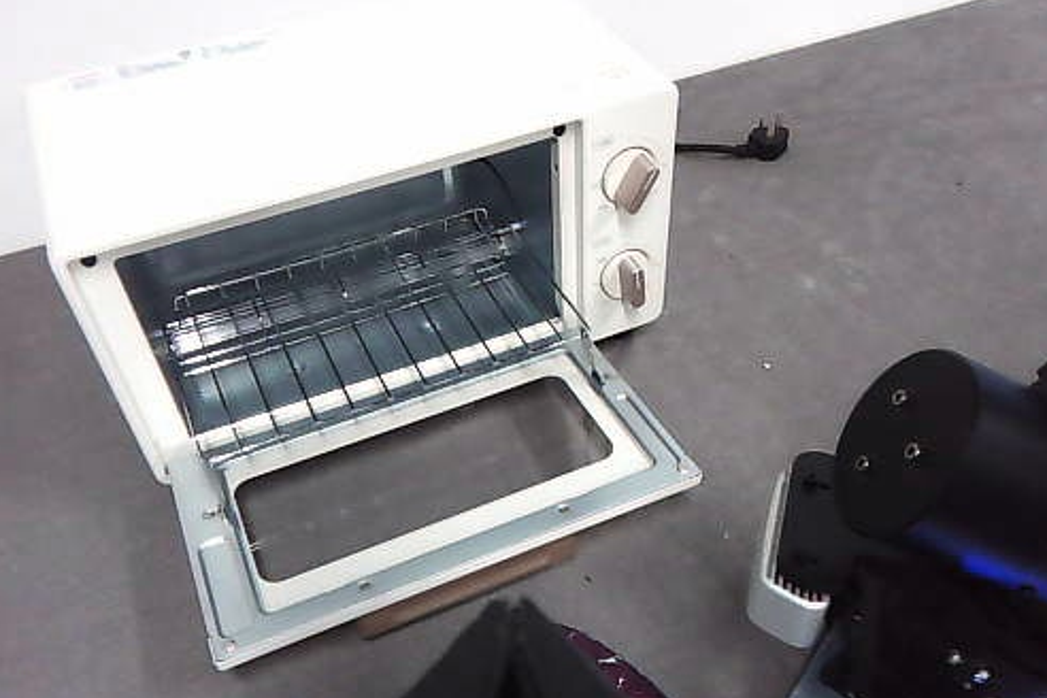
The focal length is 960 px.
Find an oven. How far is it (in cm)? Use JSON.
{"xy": [354, 235], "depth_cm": 75.1}
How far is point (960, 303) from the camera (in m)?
0.726
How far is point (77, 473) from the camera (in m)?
0.659
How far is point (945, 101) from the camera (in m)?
0.930
